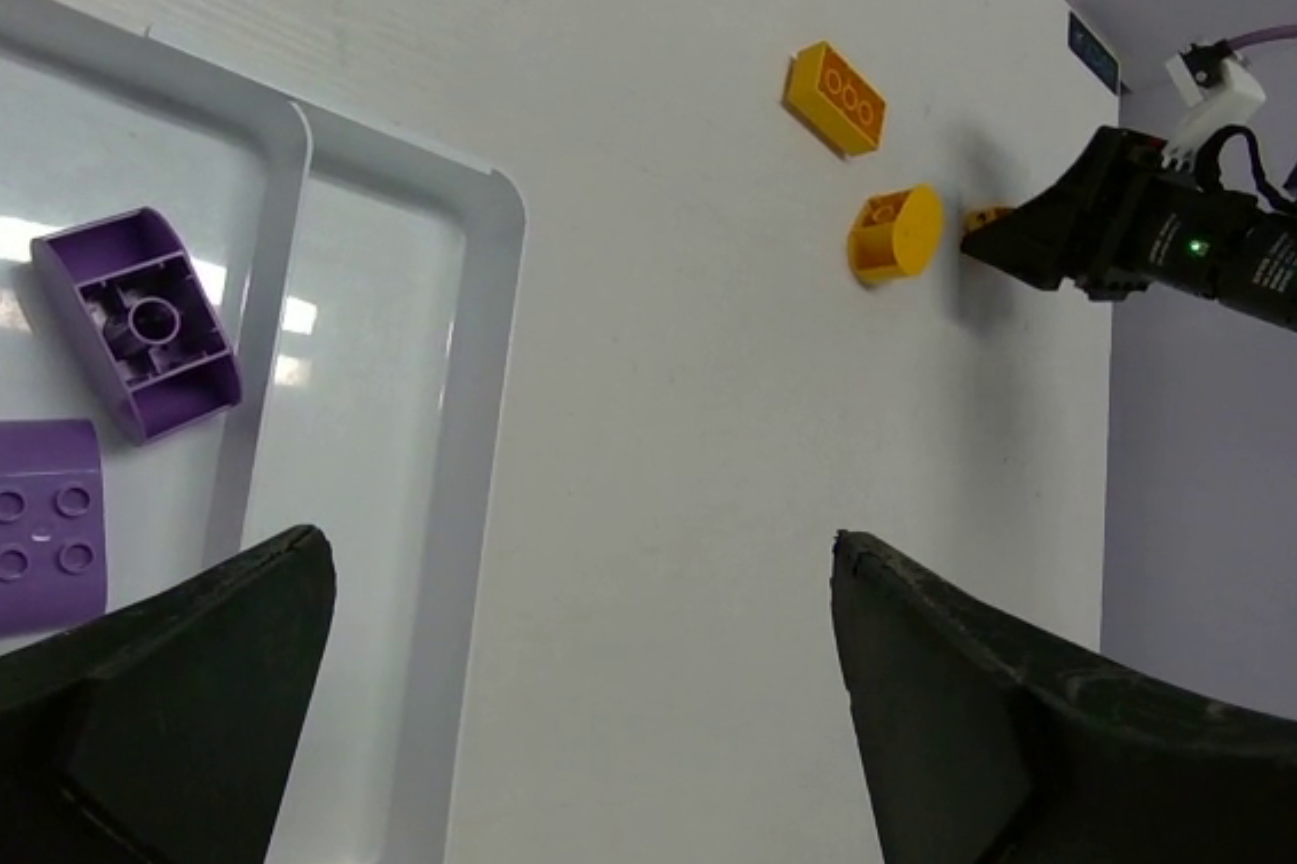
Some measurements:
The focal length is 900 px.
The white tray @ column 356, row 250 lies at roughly 33.4 cm from the camera.
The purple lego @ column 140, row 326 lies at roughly 25.1 cm from the camera.
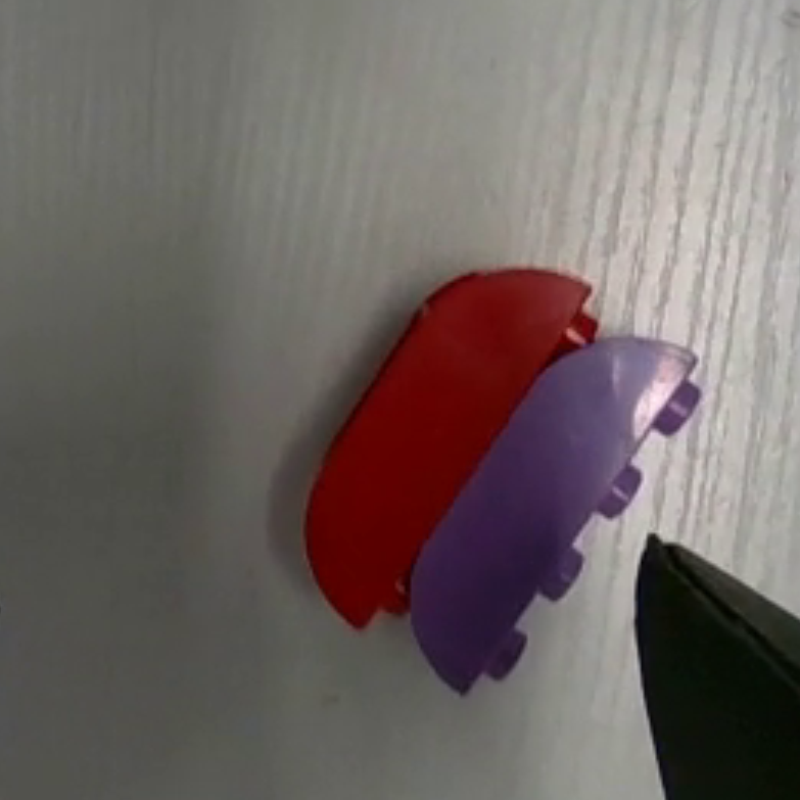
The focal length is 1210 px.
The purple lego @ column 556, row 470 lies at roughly 18.3 cm from the camera.
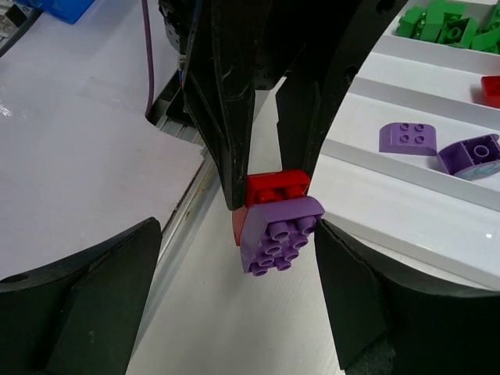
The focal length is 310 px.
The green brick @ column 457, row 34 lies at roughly 37.6 cm from the camera.
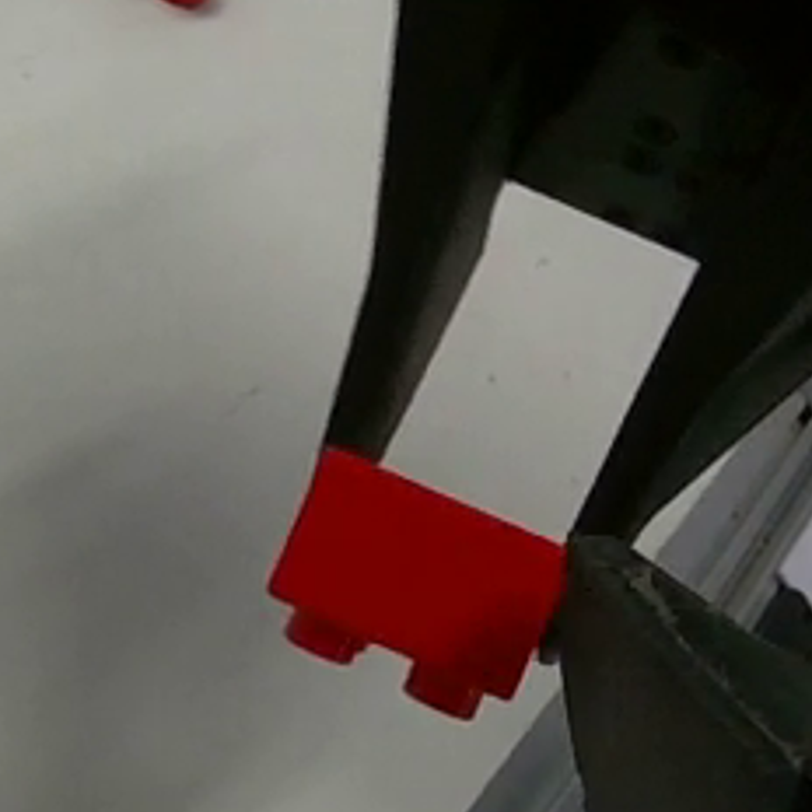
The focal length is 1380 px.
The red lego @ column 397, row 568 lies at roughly 17.3 cm from the camera.
